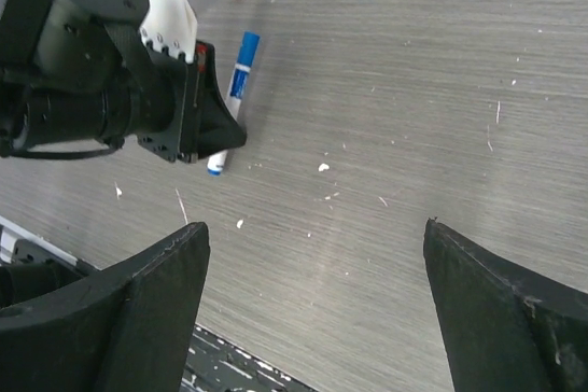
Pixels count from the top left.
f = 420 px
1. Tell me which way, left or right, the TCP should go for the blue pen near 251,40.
left
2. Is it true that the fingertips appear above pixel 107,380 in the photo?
yes
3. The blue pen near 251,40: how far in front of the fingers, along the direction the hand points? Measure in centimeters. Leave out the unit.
27.8
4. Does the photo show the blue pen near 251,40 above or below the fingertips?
above
